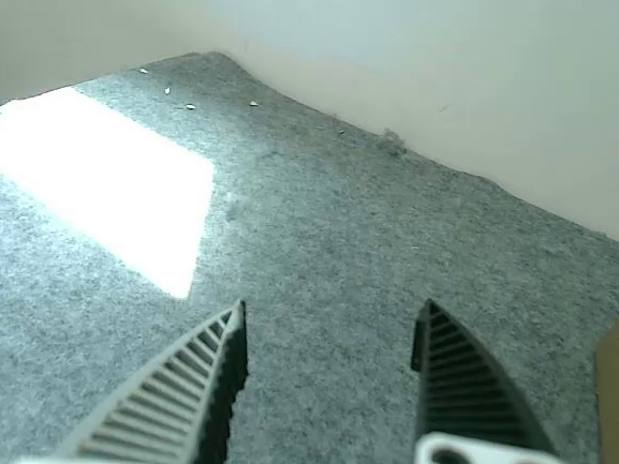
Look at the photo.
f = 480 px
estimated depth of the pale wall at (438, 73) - 18.5in
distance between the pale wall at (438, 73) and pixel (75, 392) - 16.0in
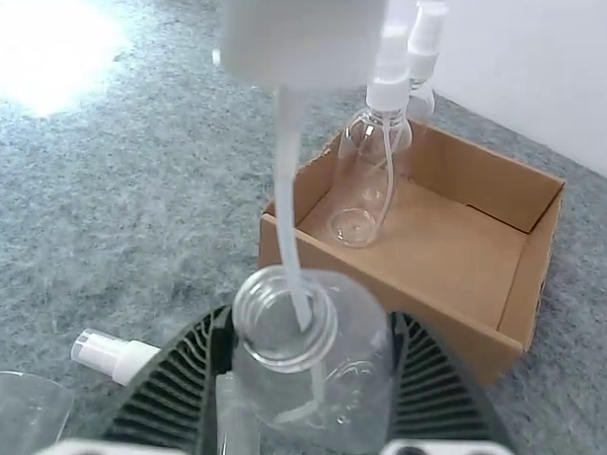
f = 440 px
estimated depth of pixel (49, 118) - 17.7in
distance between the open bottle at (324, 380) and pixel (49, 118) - 17.4in
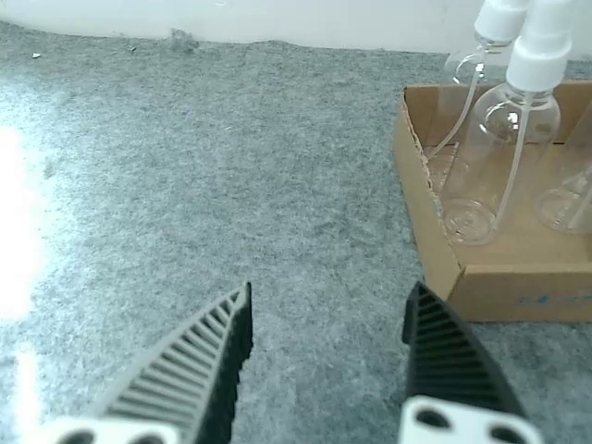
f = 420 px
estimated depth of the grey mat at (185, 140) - 14.3in
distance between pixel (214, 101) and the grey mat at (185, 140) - 2.3in
